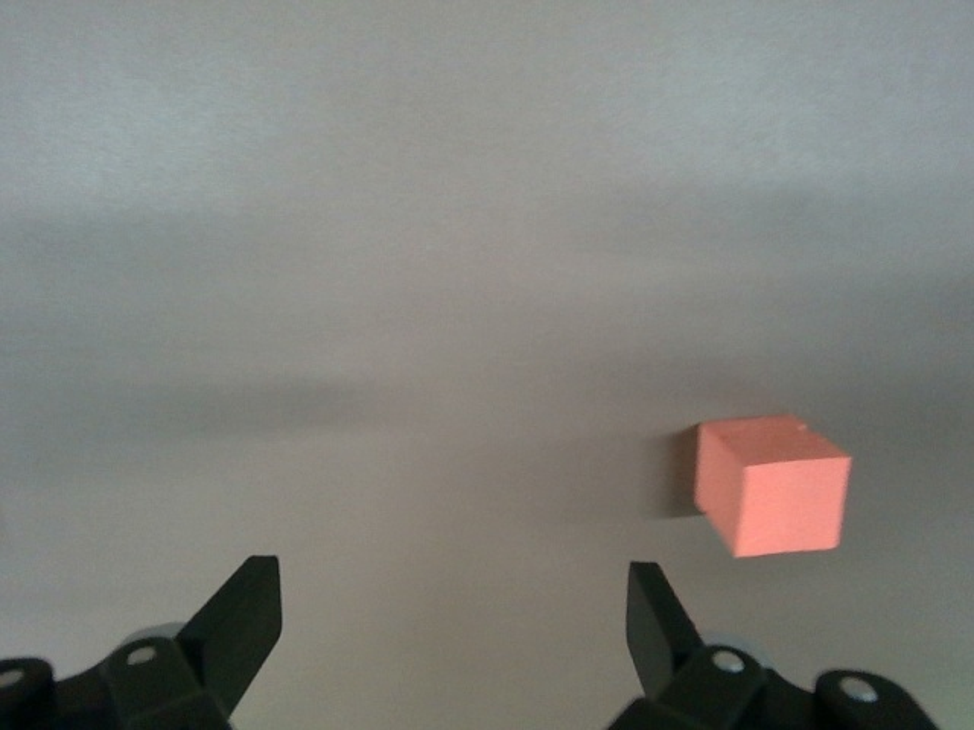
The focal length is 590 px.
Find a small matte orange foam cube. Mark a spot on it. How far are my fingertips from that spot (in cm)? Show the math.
Where the fingertips would meet: pixel (454, 594), depth: about 16.4 cm
Small matte orange foam cube: pixel (772, 478), depth: about 31.9 cm
Ahead = object depth - fingertip depth = 31.9 - 16.4 = 15.5 cm
Right of the fingertips: about 16.3 cm
Down from the fingertips: about -0.4 cm
Distance = sqrt(ahead^2 + right^2 + down^2) = sqrt(15.5^2 + 16.3^2 + (-0.4)^2) = 22.5 cm
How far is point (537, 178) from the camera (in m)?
0.323
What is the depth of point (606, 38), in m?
0.303
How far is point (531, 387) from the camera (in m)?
0.361
